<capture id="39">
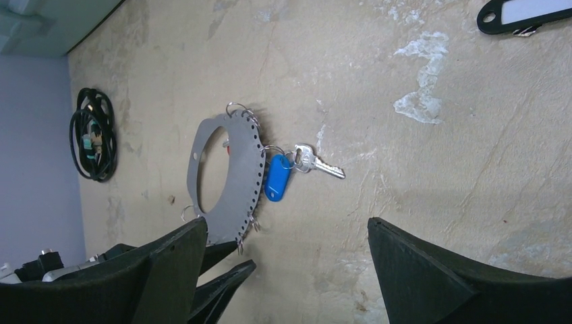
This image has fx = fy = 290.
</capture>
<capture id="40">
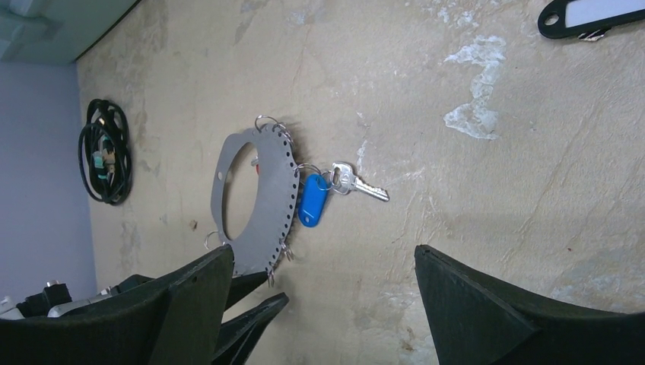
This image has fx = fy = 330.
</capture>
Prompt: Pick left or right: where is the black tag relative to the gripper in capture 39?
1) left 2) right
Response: 2

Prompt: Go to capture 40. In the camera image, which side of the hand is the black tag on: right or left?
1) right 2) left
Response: 1

